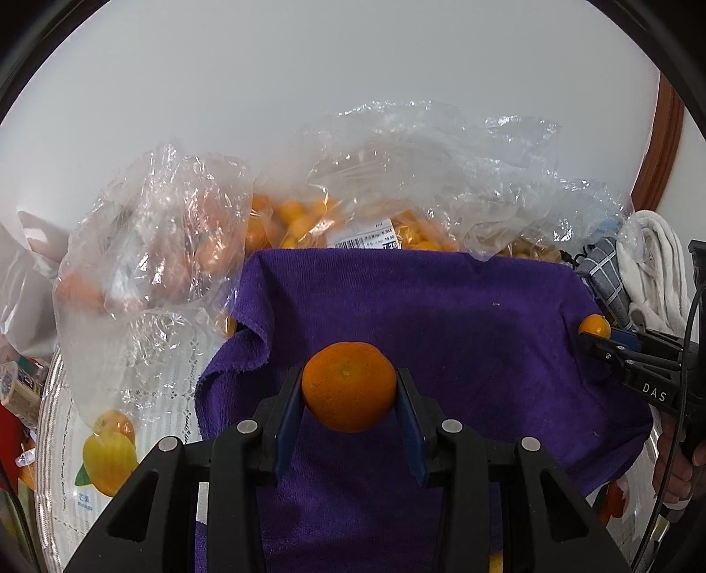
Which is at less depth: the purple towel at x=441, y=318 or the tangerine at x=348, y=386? the tangerine
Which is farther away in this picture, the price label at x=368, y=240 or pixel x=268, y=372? the price label at x=368, y=240
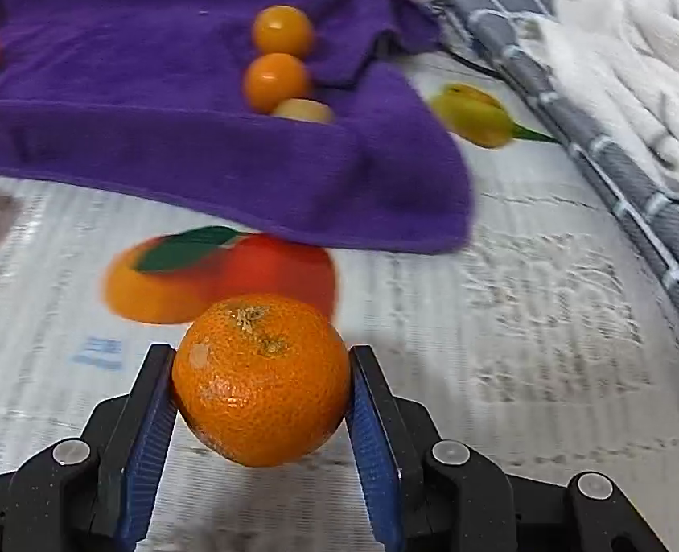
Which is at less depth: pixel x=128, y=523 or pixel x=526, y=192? pixel x=128, y=523
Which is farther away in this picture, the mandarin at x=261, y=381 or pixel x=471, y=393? pixel x=471, y=393
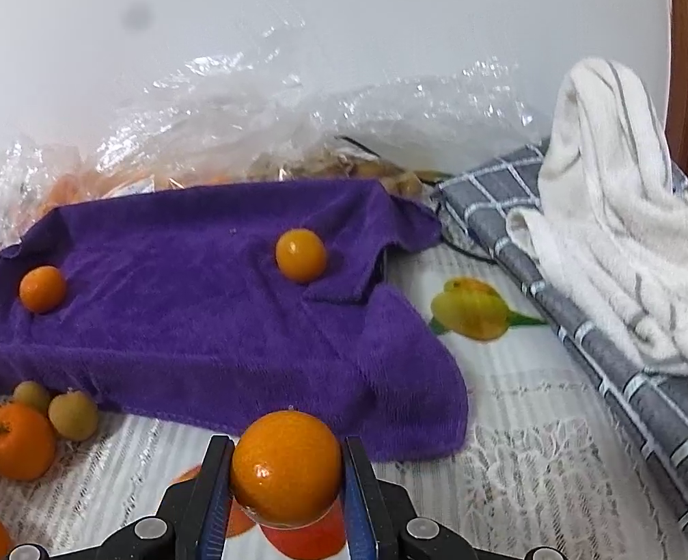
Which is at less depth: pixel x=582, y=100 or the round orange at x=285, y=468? the round orange at x=285, y=468
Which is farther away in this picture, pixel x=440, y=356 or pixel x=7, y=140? pixel x=7, y=140
